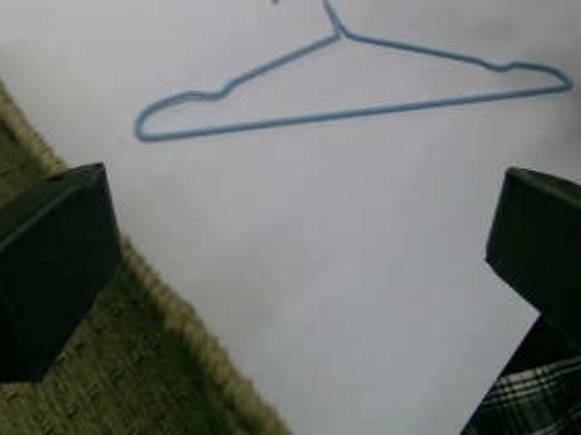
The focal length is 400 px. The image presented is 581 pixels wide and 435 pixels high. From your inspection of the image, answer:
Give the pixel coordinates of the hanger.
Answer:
(349, 113)

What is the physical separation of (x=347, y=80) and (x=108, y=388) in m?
0.29

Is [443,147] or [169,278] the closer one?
[169,278]

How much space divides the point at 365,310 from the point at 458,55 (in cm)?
28.4

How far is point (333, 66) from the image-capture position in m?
0.35

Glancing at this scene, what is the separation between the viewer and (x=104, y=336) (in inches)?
7.76

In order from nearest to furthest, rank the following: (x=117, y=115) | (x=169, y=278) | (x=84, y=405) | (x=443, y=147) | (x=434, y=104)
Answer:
(x=84, y=405) < (x=169, y=278) < (x=117, y=115) < (x=443, y=147) < (x=434, y=104)

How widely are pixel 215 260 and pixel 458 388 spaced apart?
15.1 cm

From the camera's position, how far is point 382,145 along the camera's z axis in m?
0.30

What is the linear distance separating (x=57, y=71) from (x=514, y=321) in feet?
1.20

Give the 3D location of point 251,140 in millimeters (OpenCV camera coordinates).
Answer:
(-29, -56, 287)

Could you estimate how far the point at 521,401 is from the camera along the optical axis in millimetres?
277

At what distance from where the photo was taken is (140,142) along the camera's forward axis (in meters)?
0.27

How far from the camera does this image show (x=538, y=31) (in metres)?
0.43

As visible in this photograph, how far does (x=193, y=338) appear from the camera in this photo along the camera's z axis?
9.0 centimetres

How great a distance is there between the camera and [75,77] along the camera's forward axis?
0.30 m

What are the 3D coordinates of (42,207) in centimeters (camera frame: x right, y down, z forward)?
(-4.3, -0.2, 6.7)

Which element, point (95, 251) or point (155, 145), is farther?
point (155, 145)
